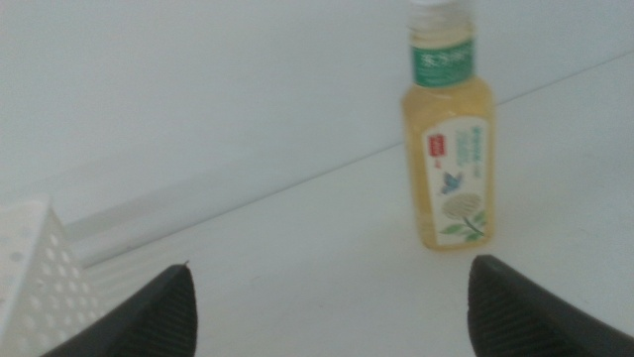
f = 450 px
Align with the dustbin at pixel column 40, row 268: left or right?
left
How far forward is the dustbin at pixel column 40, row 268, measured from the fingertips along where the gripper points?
about 5.4 inches
